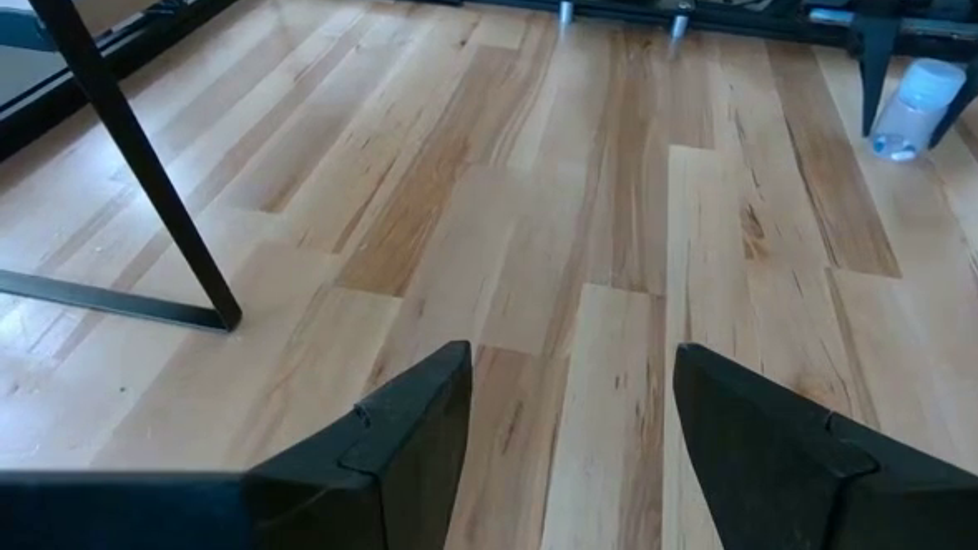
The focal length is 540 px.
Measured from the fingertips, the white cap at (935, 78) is 373 millimeters away.
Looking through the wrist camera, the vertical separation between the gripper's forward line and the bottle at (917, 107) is 40 millimeters up.
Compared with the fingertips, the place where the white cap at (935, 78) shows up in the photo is higher.
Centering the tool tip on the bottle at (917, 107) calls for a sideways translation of 243 millimeters to the right.
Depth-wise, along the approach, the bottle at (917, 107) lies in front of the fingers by 276 millimeters.
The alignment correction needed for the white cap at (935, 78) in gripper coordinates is 248 millimeters to the right and 57 millimeters up.
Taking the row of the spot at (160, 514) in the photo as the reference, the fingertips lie above it.
